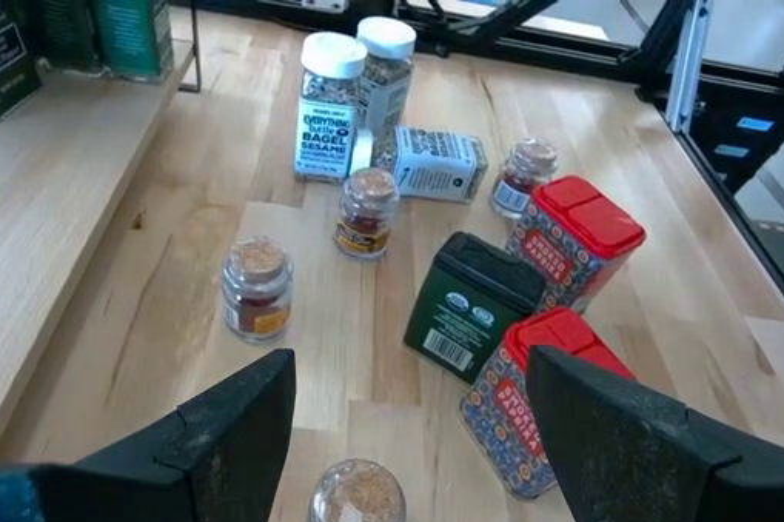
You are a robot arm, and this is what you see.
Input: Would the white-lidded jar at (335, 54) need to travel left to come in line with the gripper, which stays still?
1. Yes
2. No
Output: 2.
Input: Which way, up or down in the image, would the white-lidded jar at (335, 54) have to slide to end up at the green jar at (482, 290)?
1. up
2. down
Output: 2.
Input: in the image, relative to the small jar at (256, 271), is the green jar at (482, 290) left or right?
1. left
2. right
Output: 2.
